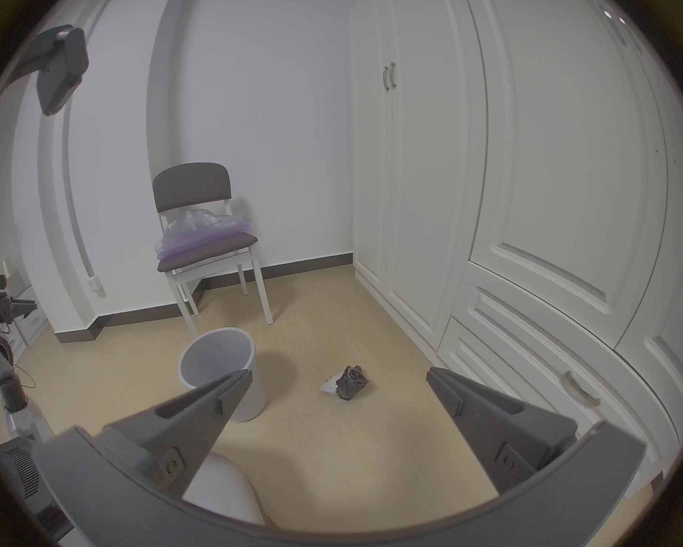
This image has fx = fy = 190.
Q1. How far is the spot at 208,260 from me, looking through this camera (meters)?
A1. about 0.608 m

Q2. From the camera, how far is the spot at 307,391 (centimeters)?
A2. about 58.4 cm

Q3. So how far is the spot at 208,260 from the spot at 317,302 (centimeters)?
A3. about 61.3 cm

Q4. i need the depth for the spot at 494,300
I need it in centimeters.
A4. about 39.2 cm

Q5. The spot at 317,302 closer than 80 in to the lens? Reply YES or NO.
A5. YES

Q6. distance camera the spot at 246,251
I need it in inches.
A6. about 28.5 in

